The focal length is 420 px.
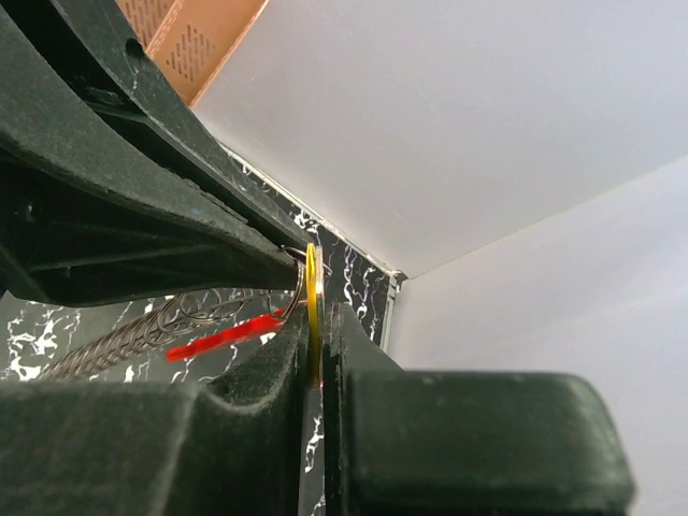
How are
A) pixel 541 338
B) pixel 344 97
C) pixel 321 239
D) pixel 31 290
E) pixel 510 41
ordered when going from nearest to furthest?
pixel 31 290
pixel 510 41
pixel 541 338
pixel 344 97
pixel 321 239

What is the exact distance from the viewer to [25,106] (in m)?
0.076

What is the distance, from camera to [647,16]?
529 mm

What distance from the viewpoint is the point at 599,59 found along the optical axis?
57.3 cm

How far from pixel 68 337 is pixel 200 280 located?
434 mm

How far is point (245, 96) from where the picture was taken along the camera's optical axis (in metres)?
0.711

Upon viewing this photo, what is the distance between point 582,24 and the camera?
548mm

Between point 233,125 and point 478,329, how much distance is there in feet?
1.844

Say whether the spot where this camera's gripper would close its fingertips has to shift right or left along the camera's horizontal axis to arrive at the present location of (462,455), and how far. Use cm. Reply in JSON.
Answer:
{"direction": "right", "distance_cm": 1.7}

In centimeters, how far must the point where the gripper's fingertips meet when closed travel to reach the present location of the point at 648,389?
50.4

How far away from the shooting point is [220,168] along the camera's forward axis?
0.401ft

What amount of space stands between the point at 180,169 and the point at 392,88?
612 mm

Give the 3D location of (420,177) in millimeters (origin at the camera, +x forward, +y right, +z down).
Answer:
(773, 139, -154)

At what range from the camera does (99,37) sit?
9.4cm

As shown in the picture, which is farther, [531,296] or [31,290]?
[531,296]

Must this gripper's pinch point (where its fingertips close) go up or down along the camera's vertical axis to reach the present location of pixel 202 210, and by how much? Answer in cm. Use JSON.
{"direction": "up", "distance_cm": 3.1}

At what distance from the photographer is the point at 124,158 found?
9.5 cm

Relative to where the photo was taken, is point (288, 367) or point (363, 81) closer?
point (288, 367)

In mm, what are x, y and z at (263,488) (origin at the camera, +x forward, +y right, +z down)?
(62, -12, 33)

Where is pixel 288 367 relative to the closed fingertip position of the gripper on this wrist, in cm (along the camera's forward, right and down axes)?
(-6.1, -0.4, 0.5)

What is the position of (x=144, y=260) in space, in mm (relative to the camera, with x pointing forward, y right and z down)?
(137, -65, 0)

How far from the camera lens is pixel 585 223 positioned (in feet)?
2.279

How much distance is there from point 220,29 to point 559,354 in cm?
67.1

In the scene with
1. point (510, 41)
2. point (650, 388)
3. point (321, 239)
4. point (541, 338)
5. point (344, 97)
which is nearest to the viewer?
point (650, 388)

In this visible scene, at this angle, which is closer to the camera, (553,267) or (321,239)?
(553,267)

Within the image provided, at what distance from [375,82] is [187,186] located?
2.012ft

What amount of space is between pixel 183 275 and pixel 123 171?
0.175 feet
